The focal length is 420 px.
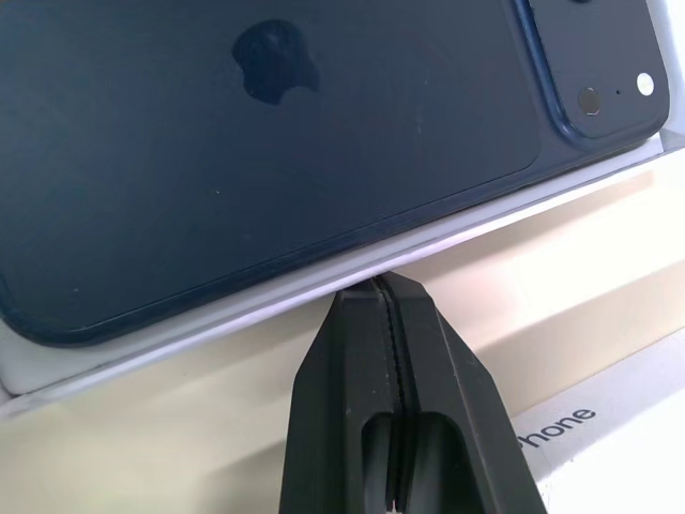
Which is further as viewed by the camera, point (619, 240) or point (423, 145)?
point (619, 240)

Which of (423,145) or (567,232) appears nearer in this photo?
(423,145)

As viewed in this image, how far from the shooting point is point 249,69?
7.9 centimetres

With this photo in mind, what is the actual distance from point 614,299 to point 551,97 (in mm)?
76

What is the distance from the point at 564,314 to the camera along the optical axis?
129mm

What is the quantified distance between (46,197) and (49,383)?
0.033m

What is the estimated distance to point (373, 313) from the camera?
0.073m

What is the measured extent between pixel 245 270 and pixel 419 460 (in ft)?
0.140

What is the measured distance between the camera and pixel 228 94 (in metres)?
0.078

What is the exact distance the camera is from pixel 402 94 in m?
0.085

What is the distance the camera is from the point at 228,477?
0.343 ft

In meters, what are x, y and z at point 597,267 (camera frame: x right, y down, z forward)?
(0.083, 0.003, 0.133)

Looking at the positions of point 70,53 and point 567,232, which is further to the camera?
point 567,232

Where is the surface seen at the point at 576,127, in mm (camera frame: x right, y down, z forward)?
(55, -29, 96)

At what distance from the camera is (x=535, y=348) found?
0.412 feet

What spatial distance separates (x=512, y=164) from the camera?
92 mm

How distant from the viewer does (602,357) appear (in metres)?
0.132

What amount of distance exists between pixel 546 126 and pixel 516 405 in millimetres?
79

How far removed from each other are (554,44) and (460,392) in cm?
8.2

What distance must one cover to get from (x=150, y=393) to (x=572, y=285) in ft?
0.405

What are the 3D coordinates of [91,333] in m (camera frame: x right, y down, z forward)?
(-0.043, 0.013, 0.073)
